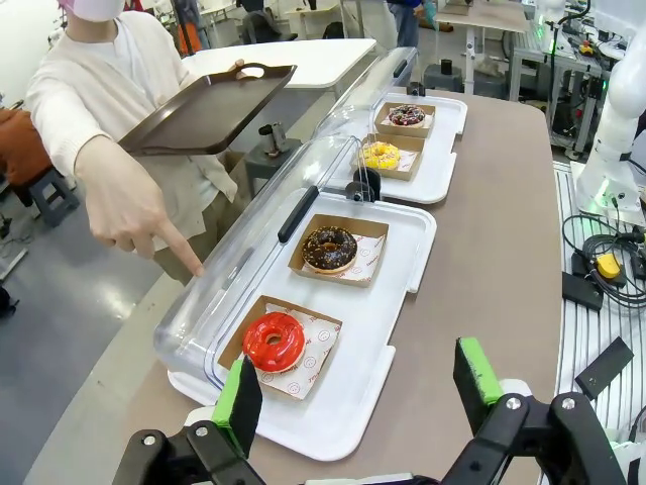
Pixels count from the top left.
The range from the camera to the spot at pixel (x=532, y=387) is 43.0 cm.
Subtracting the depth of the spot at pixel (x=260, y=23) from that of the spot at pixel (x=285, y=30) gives 50.3 cm.
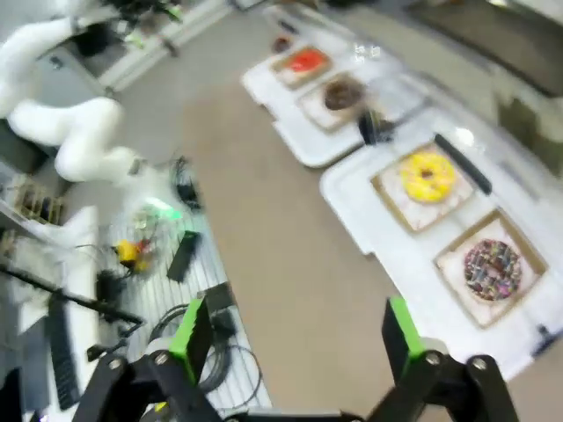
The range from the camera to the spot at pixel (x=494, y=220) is 42.1 cm.
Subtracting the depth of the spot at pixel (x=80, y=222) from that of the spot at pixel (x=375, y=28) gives 116.8 cm.
